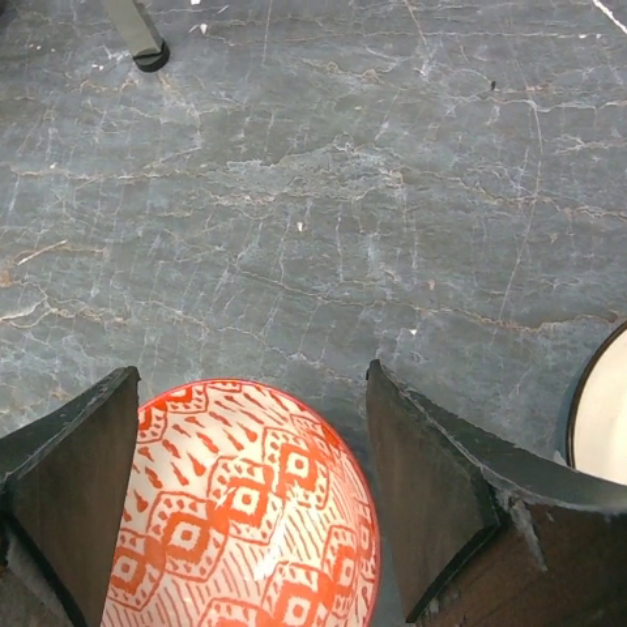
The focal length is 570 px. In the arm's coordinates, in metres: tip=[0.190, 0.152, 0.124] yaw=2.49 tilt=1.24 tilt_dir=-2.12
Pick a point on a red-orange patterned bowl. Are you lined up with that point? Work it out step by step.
Red-orange patterned bowl: at (246, 549)
Spot straight below the gripper: (300, 415)
Error right in the image: about -0.035 m
Error up in the image: about -0.048 m
Image right, in the arm's axes = (cos(yaw), sin(yaw)) = (cos(2.49), sin(2.49)) = (-0.795, 0.606)
Image up, in the arm's axes = (-sin(yaw), cos(yaw)) = (-0.606, -0.795)
Move = error right * image right + error up * image up = -0.035 * (-0.795, 0.606) + (-0.048) * (-0.606, -0.795) = (0.057, 0.017) m
Target = tip + move = (0.190, 0.152) + (0.057, 0.017) = (0.247, 0.169) m
Distance to move = sqrt(0.057^2 + 0.017^2) = 0.059 m
Lined up (within 0.02 m)? 0.059 >= 0.02, so no
